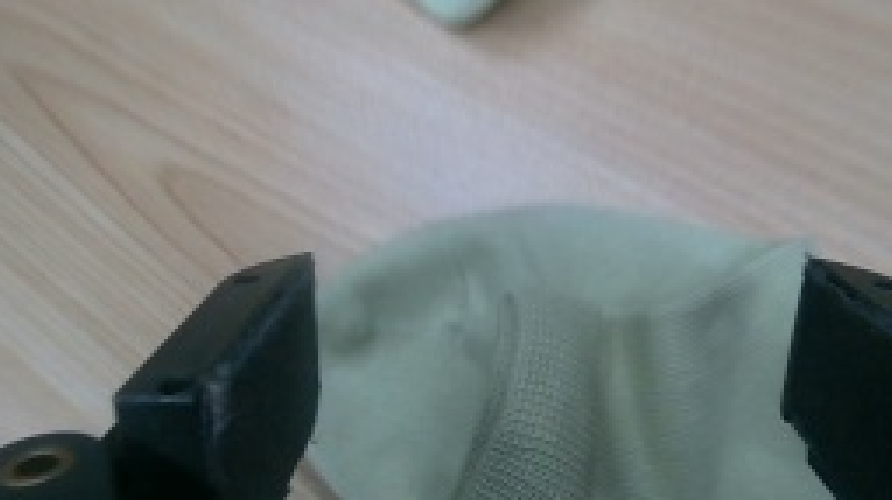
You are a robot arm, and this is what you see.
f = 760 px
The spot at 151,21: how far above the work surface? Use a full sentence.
Measured up from the work surface, the spot at 151,21 is at 0.0 centimetres.
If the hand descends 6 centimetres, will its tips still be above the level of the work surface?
Nope.
